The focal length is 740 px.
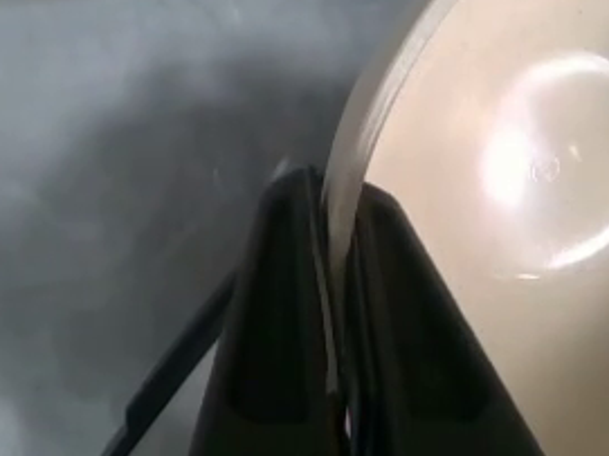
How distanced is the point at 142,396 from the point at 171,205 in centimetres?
21.0

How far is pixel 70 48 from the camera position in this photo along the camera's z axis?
59.0cm

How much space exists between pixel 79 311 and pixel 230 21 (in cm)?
28.0

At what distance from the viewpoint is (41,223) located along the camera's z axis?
0.614 meters

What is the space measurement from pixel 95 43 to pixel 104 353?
0.879 feet

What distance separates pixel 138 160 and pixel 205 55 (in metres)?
0.105

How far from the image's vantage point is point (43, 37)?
1.921ft

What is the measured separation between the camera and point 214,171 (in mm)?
629

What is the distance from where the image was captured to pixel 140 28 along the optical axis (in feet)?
1.954

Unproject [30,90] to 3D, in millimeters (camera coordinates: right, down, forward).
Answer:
(-224, -112, 592)

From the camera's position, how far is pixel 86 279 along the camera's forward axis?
2.064 feet

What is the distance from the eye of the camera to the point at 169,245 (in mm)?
635

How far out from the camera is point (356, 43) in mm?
626

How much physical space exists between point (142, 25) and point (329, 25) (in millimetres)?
155

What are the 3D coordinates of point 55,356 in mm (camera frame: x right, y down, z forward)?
(-221, 114, 640)

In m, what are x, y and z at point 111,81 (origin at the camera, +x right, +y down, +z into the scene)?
(-0.160, -0.120, 0.601)

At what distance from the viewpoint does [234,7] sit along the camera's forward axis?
1.984ft
